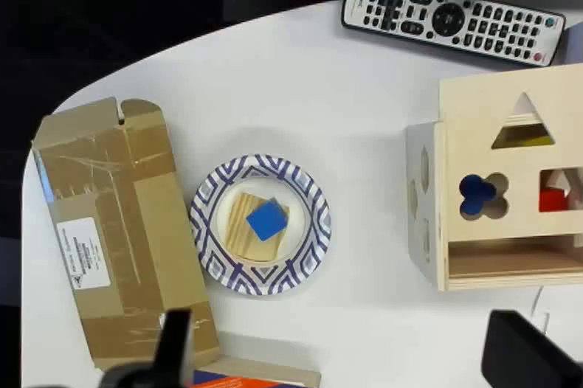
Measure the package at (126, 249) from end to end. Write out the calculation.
True size ~ 26.2 cm
Edge pixels: (91, 103), (151, 349)
Size in the image = sqrt((151 - 91)**2 + (349 - 103)**2) = 253 px
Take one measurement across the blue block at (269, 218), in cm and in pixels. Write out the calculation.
True size ~ 3.8 cm
Edge pixels: (253, 230), (283, 209)
Size in the image = sqrt((283 - 253)**2 + (230 - 209)**2) = 37 px
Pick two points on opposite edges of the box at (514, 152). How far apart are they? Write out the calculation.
True size ~ 17.1 cm
Edge pixels: (510, 71), (522, 284)
Size in the image = sqrt((522 - 510)**2 + (284 - 71)**2) = 213 px
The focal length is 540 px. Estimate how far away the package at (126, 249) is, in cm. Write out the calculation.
Distance = focal length * true size / size in the image = 540 * 26.2 / 253 = 55.9 cm
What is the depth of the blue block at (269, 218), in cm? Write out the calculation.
Distance = focal length * true size / size in the image = 540 * 3.8 / 37 = 55.5 cm
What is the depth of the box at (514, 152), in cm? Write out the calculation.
Distance = focal length * true size / size in the image = 540 * 17.1 / 213 = 43.4 cm
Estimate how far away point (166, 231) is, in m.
0.546
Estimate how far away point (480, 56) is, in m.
0.518
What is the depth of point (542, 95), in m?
0.424
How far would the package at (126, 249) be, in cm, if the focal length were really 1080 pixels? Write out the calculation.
Distance = focal length * true size / size in the image = 1080 * 26.2 / 253 = 111.8 cm
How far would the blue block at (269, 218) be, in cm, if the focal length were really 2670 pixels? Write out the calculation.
Distance = focal length * true size / size in the image = 2670 * 3.8 / 37 = 274.2 cm
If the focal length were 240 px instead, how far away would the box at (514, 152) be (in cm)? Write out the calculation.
Distance = focal length * true size / size in the image = 240 * 17.1 / 213 = 19.3 cm
